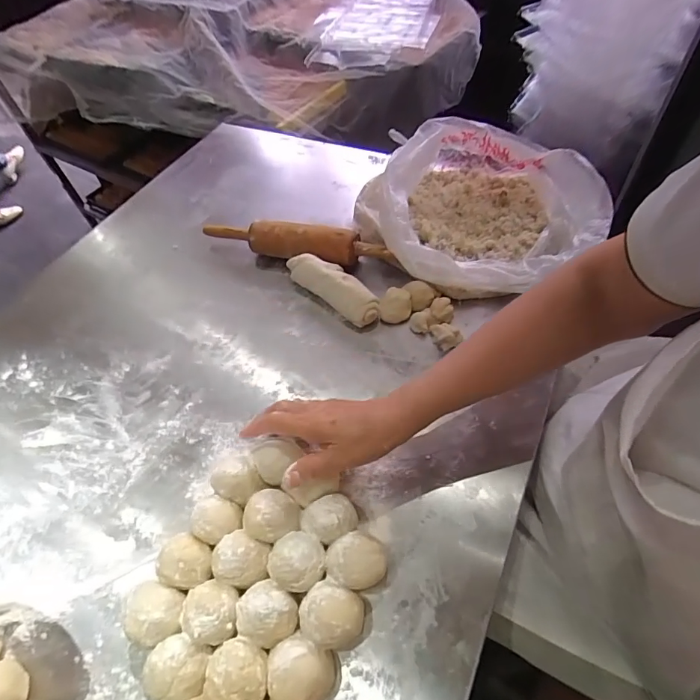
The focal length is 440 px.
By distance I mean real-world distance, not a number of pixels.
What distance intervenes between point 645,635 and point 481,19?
4.214 feet

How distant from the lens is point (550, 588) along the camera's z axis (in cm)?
46.2

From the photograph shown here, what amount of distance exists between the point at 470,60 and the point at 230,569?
117.9 centimetres

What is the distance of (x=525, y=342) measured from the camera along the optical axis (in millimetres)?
406

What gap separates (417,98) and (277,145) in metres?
0.38

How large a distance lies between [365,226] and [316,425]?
0.38 m

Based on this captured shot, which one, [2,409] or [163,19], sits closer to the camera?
[2,409]

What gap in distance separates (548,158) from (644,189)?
17.1 cm

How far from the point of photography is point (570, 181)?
2.106 feet

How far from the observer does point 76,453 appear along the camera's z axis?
20.72 inches

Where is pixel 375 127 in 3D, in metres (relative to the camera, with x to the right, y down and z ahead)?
(0.063, -0.541, 1.059)

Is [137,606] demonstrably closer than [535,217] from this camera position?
Yes

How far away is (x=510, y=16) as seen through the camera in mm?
1089

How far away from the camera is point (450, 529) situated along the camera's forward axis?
0.44 m

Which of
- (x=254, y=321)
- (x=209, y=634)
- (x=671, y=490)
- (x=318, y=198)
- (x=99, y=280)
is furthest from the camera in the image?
(x=318, y=198)

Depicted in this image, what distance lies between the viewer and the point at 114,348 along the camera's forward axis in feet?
2.02

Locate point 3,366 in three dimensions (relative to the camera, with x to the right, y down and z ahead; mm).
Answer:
(-490, 24, 616)

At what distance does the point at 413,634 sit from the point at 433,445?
182 millimetres

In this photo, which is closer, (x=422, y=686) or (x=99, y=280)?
(x=422, y=686)

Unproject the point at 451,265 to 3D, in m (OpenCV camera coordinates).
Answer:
(0.130, -0.108, 0.557)

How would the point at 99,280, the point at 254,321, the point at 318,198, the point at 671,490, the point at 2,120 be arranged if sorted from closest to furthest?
the point at 671,490
the point at 254,321
the point at 99,280
the point at 318,198
the point at 2,120

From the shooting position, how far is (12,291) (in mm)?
1923

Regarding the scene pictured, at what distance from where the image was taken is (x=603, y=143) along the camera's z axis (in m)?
1.01
